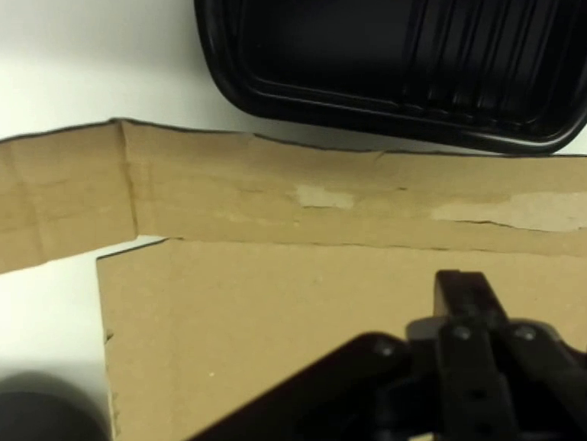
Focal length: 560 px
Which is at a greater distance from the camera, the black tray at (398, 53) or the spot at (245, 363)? Probably the black tray at (398, 53).
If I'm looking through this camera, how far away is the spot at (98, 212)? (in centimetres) 20.6 cm, roughly.
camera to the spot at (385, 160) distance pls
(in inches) I'd say 7.6 in.
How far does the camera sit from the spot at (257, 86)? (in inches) 13.0 in from the camera.
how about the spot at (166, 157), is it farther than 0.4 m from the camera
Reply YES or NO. NO
